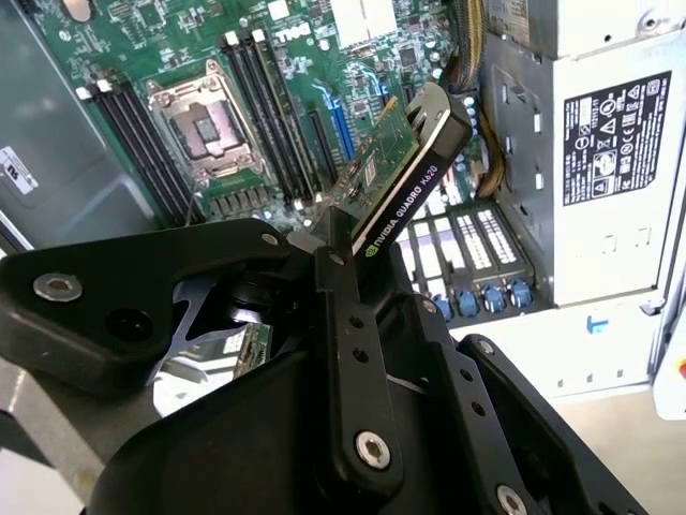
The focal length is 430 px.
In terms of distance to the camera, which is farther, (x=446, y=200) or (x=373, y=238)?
(x=446, y=200)

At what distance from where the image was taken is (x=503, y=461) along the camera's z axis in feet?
0.235

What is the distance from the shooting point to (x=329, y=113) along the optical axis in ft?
1.198

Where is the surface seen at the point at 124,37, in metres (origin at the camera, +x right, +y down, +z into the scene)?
(-0.171, -0.173, 0.331)

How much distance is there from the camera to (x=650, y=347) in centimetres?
53.8

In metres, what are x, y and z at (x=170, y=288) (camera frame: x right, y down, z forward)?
(-0.033, 0.006, 0.082)

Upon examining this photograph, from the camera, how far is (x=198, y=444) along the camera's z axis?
0.198 feet

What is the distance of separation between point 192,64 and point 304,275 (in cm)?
30.2

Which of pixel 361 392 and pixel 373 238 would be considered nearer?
pixel 361 392

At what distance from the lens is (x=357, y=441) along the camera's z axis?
6.5 centimetres

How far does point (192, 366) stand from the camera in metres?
0.357

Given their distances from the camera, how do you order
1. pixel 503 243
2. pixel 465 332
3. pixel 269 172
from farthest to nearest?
pixel 269 172, pixel 503 243, pixel 465 332

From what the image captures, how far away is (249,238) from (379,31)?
27.8 centimetres

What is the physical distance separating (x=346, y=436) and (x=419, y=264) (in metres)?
0.315

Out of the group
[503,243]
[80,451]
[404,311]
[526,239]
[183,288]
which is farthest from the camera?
[503,243]

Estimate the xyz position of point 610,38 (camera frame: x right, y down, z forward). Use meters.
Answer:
(0.129, -0.105, 0.202)

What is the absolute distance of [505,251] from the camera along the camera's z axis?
0.348 m

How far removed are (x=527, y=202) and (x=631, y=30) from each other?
128 mm

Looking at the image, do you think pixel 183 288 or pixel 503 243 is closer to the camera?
pixel 183 288

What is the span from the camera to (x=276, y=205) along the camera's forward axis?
0.416 m

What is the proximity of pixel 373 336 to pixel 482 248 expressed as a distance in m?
0.295

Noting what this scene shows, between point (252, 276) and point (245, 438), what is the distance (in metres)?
0.046

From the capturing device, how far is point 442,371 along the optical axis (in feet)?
0.293
